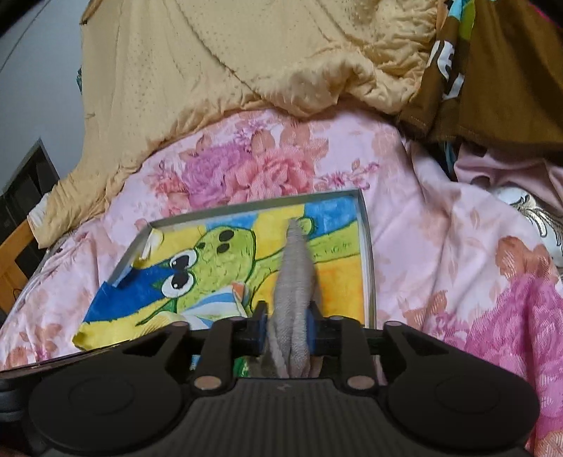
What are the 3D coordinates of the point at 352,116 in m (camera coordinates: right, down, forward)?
(0.111, -0.213, 0.384)

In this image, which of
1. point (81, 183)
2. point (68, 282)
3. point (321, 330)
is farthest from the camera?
point (81, 183)

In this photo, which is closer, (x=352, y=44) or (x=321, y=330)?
(x=321, y=330)

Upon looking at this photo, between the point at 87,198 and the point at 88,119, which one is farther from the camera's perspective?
the point at 88,119

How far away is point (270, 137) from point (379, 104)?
184mm

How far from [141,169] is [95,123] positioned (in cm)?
48.0

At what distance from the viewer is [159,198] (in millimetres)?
437

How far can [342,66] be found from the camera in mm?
309

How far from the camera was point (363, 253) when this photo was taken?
0.269 meters

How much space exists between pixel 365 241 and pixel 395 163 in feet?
0.484

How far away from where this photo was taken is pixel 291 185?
37.2 cm

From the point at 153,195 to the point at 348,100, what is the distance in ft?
1.264

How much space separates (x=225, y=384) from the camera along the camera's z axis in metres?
0.056

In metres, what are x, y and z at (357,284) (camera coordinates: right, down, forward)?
(0.070, 0.037, 0.244)

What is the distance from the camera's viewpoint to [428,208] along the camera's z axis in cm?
28.5

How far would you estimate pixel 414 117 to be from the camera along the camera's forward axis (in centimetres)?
25.9

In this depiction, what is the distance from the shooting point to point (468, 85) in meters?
0.190

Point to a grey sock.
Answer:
(294, 267)
